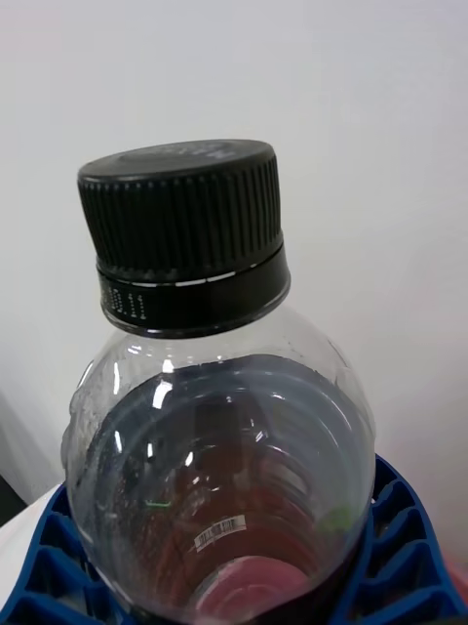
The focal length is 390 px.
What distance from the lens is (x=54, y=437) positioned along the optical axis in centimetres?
73.0

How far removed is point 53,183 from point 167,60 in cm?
17.7

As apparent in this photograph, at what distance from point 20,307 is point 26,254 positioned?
0.366 feet

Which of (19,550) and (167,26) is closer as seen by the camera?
(167,26)

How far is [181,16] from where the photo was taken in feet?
0.885

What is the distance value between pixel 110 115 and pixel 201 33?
0.342ft

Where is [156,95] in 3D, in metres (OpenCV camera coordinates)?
(-0.059, -0.176, 0.303)

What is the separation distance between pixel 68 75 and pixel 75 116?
32 mm

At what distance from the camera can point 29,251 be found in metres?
0.463

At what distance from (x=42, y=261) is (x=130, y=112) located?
227 mm

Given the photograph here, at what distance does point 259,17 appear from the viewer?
0.251 meters

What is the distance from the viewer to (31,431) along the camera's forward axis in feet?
2.643

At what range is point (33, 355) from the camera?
604 millimetres

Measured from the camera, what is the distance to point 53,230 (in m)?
0.423

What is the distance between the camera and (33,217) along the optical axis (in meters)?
0.428

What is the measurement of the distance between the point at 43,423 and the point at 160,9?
69.5 cm

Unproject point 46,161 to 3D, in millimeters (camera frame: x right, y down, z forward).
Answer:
(-184, -154, 380)

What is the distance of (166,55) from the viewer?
0.286m

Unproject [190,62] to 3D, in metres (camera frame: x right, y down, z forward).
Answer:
(-0.029, -0.188, 0.282)
